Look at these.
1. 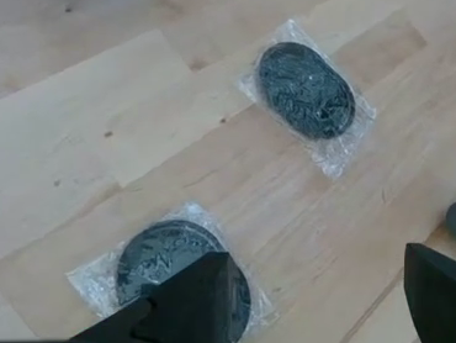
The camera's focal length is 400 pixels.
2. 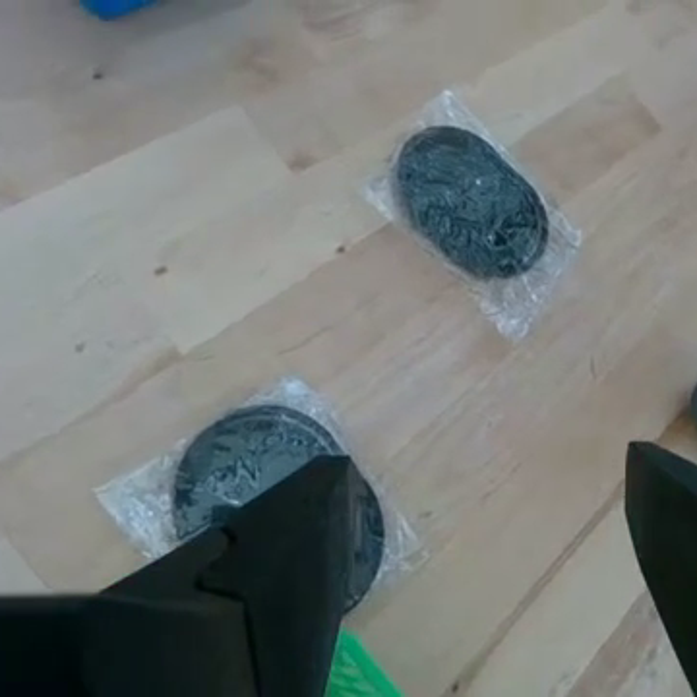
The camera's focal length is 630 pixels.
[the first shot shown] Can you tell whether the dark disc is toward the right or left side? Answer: Right.
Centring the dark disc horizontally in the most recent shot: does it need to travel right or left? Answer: Left.
